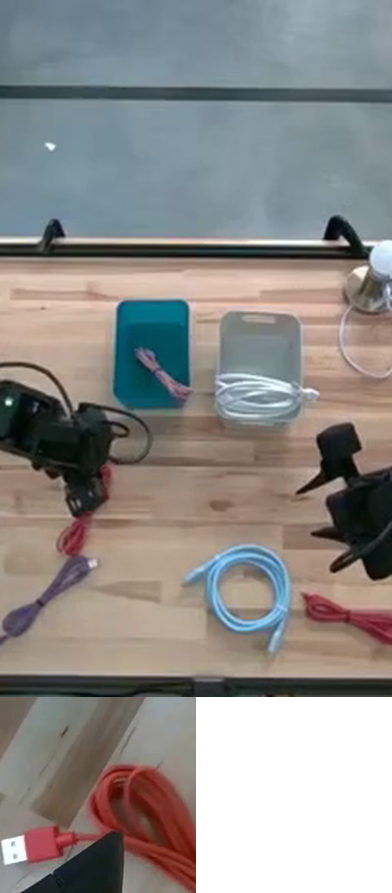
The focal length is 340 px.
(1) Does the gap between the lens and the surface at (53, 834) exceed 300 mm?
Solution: nope
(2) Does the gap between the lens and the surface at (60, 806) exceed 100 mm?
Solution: yep
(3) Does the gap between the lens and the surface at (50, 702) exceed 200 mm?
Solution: nope
